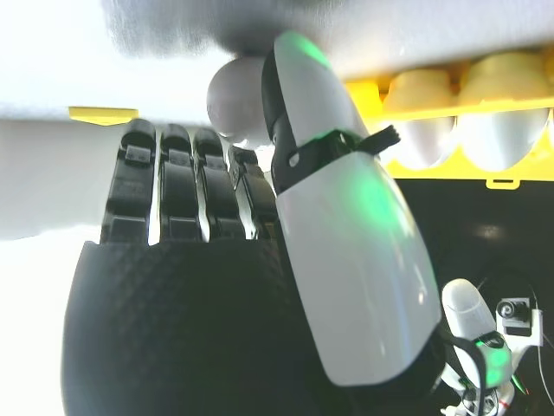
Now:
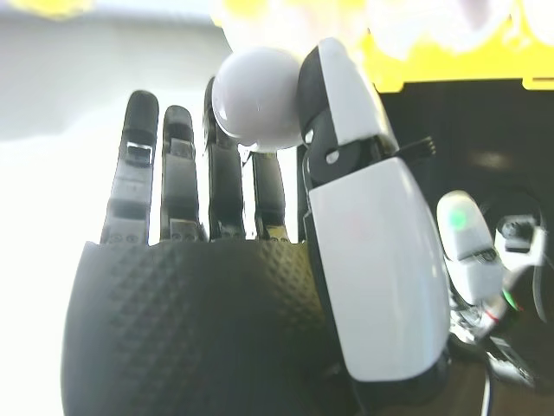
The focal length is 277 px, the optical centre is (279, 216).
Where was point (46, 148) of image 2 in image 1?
[81, 227]
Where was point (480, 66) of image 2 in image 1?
[451, 173]
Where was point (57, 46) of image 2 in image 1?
[105, 145]
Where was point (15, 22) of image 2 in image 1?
[76, 128]
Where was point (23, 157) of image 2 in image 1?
[61, 234]
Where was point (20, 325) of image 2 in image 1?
[24, 397]
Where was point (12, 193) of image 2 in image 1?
[45, 266]
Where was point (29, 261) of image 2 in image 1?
[47, 330]
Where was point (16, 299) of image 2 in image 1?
[26, 369]
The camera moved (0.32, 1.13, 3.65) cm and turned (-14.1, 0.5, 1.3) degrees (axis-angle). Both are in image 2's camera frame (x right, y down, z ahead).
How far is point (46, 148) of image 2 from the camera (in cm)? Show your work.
Match in image 1: (81, 227)
Lens distortion: too large to triangulate
Depth by eye ≈ 27.3 cm
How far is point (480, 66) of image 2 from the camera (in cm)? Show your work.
Match in image 1: (451, 173)
Lens distortion: too large to triangulate
Depth by eye ≈ 21.3 cm
